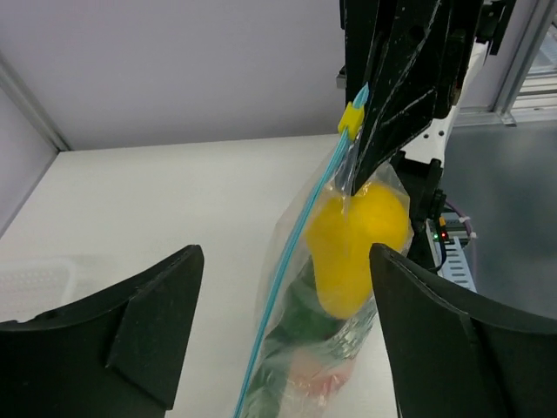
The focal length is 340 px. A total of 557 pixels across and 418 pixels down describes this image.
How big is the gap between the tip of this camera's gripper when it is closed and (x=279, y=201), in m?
0.479

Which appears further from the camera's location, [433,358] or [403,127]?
[403,127]

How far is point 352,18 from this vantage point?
170mm

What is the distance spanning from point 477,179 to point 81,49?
784 millimetres

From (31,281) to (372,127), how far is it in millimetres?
540

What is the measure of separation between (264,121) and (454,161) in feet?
1.319

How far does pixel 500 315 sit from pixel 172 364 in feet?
0.318

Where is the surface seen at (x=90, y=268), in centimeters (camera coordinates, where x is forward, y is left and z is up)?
(57.8, 32.9, -10.1)

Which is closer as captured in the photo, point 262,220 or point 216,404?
point 216,404

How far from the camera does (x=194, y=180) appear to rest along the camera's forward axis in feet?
2.259

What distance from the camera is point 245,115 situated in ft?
2.470

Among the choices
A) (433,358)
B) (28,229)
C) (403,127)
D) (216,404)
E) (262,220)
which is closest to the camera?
(433,358)

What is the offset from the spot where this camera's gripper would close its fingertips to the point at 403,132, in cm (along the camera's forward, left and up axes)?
(5.3, -7.1, 6.5)

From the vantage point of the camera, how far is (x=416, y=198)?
430 mm

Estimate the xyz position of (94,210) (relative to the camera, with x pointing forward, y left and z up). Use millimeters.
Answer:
(668, 373, -2)

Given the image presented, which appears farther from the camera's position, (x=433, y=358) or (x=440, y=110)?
(x=440, y=110)

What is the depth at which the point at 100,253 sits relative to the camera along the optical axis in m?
0.597

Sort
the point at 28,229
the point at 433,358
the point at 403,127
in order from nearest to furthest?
the point at 433,358
the point at 403,127
the point at 28,229

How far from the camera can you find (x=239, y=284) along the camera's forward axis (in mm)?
528

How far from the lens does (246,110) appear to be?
743 millimetres

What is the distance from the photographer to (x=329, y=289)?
219 mm

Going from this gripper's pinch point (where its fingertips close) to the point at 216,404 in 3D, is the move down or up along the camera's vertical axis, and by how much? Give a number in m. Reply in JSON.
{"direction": "down", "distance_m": 0.226}

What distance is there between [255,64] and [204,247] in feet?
1.207

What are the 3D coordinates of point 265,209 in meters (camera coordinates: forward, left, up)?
(0.619, 0.033, 0.000)

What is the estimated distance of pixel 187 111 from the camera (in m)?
0.752

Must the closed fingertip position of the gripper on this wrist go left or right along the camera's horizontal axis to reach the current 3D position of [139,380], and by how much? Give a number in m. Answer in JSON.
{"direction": "left", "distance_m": 0.038}

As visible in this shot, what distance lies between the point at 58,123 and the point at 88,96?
0.126 meters
